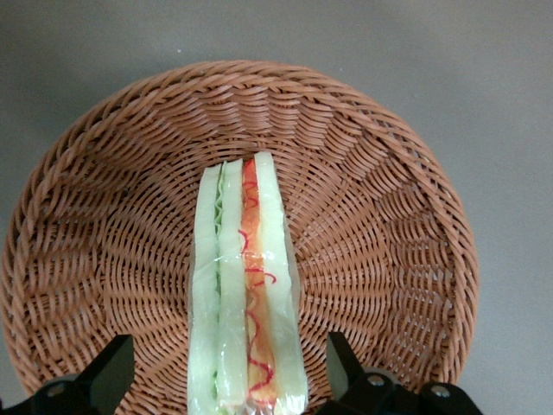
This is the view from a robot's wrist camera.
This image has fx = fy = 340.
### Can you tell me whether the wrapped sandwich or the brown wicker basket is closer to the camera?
The wrapped sandwich

